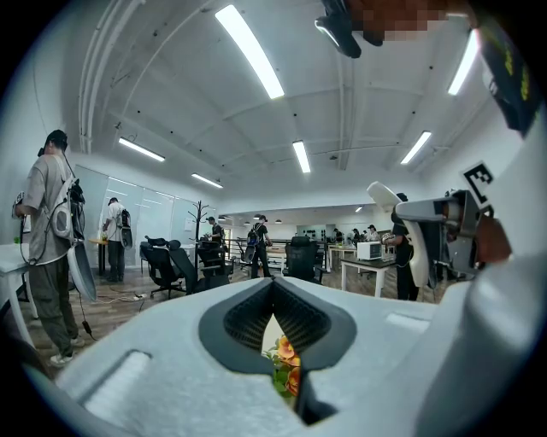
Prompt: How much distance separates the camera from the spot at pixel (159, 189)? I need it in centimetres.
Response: 325.7 cm

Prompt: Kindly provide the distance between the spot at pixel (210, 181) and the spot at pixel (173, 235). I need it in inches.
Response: 85.8 in

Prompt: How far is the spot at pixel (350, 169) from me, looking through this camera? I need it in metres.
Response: 3.885 m

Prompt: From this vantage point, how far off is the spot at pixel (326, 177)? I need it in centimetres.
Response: 417.0 cm

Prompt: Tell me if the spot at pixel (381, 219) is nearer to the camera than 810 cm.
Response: Yes

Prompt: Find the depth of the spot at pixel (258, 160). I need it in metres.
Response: 4.125 m

